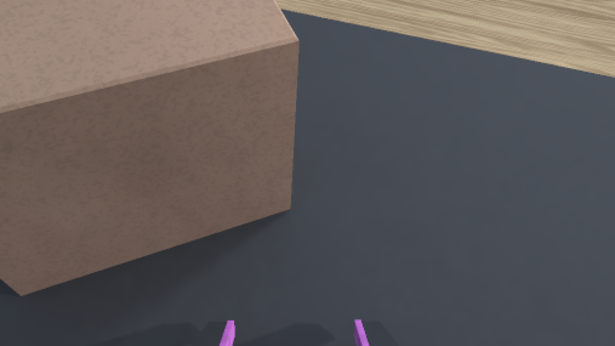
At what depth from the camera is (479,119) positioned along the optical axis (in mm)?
216

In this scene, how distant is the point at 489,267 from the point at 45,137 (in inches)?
5.79

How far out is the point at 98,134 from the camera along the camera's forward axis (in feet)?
0.38

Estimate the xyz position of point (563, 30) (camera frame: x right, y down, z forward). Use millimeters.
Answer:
(760, -422, 1486)

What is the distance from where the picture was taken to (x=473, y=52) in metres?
0.24

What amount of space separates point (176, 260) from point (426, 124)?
0.12 meters

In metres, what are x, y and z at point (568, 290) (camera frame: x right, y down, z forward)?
(0.091, 0.041, 0.172)

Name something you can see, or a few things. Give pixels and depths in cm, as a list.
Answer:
- box (100, 118): 11.3 cm

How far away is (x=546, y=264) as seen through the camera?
177mm

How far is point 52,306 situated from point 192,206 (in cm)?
5.7

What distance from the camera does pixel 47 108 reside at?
105 mm

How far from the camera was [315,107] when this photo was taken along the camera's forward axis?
21.5cm

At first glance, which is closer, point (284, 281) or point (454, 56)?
point (284, 281)

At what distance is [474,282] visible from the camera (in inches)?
6.76

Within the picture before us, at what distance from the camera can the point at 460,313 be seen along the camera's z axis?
165 millimetres
